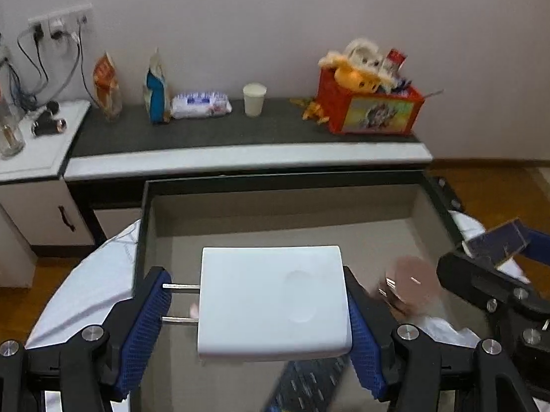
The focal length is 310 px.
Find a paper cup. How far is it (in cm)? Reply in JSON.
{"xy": [255, 100], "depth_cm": 95.8}
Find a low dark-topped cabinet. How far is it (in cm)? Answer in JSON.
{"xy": [245, 134], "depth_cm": 93.0}
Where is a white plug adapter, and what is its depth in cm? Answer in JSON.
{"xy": [272, 303], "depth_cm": 9.5}
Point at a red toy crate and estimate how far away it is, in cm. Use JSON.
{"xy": [369, 105], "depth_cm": 89.2}
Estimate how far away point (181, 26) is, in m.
0.871
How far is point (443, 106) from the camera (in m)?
1.220
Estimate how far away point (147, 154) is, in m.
0.844
